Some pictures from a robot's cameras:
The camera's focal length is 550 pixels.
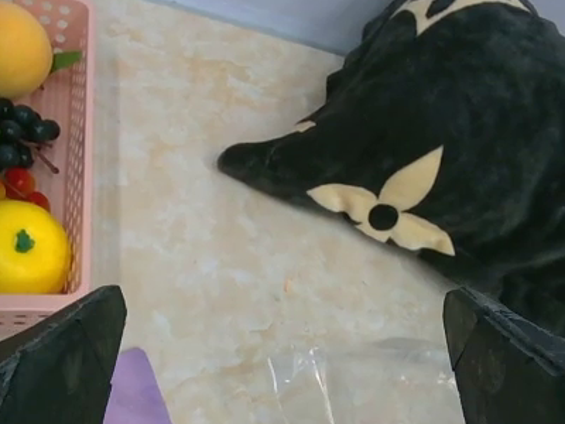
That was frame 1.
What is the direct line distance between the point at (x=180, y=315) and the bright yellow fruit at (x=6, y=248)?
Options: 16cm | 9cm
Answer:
16cm
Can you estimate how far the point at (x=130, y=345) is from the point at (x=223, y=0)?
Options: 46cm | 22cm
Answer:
46cm
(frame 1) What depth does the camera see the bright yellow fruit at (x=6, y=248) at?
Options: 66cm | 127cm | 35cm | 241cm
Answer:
35cm
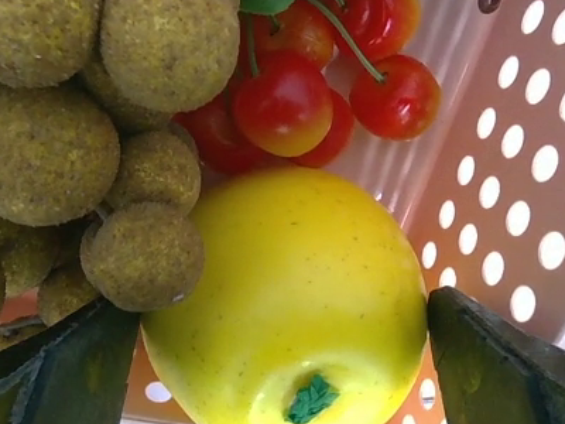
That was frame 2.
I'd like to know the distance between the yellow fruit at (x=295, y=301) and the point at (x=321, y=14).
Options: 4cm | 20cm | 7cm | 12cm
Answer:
7cm
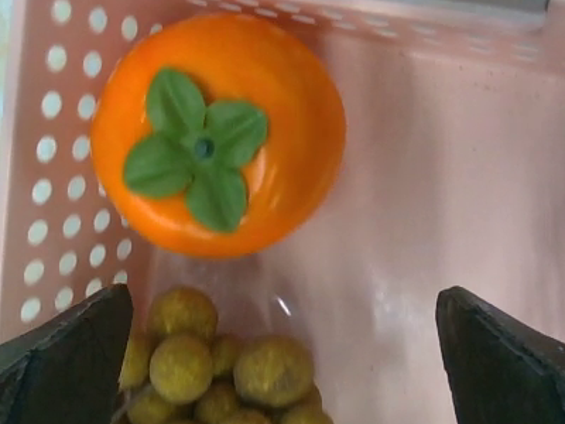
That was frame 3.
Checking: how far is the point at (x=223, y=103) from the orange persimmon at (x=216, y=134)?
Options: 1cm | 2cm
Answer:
1cm
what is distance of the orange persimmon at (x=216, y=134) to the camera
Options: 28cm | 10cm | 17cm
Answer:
17cm
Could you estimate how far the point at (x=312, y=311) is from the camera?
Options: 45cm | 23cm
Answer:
23cm
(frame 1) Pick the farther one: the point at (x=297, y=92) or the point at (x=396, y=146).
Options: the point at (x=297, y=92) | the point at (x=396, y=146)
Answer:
the point at (x=297, y=92)
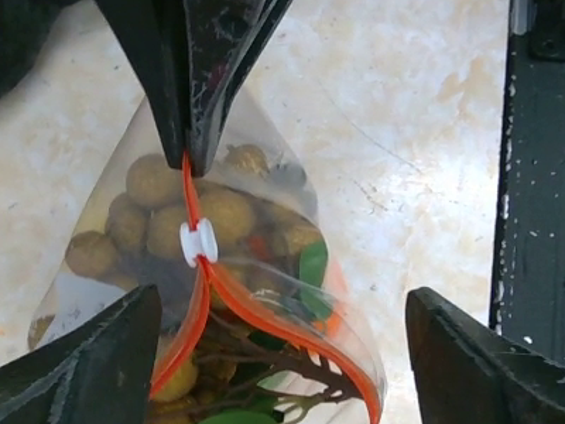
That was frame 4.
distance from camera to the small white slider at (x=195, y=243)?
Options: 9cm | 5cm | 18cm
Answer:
18cm
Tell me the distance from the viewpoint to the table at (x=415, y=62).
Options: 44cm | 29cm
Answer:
44cm
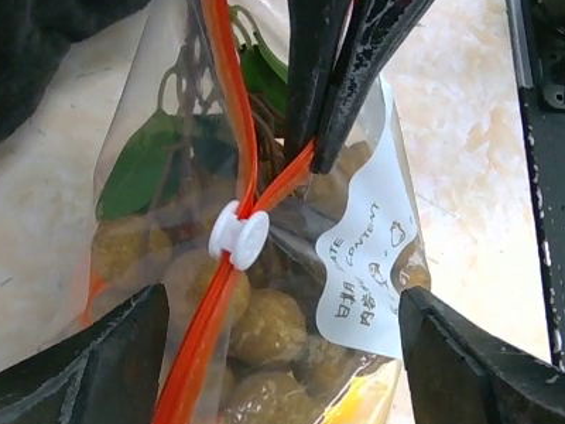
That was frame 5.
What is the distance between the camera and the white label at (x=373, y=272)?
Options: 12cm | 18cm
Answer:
18cm
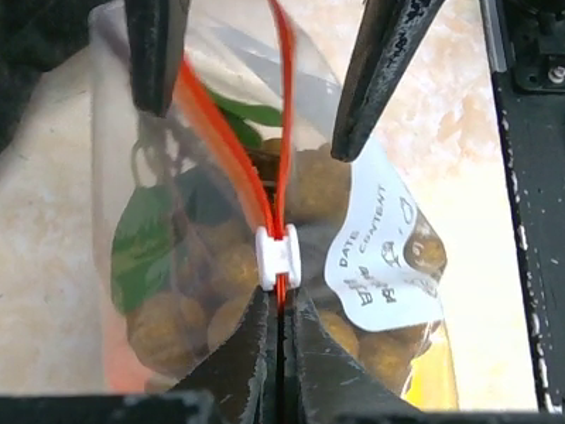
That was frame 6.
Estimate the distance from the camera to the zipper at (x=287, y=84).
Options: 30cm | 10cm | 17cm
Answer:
17cm
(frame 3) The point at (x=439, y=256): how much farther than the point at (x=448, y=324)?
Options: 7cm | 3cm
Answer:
7cm
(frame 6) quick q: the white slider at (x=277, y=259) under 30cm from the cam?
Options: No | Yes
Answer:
Yes
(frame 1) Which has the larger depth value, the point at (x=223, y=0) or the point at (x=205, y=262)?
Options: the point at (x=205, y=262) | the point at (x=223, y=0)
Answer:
the point at (x=223, y=0)
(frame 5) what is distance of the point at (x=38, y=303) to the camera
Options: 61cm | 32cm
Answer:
32cm
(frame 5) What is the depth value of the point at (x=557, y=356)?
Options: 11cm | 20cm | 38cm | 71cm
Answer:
38cm
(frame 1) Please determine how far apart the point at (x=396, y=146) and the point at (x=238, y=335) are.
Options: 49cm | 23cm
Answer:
23cm
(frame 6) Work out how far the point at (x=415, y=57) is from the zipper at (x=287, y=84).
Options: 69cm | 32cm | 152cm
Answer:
32cm
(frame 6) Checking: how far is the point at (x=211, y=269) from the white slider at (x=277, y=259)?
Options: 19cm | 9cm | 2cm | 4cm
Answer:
4cm
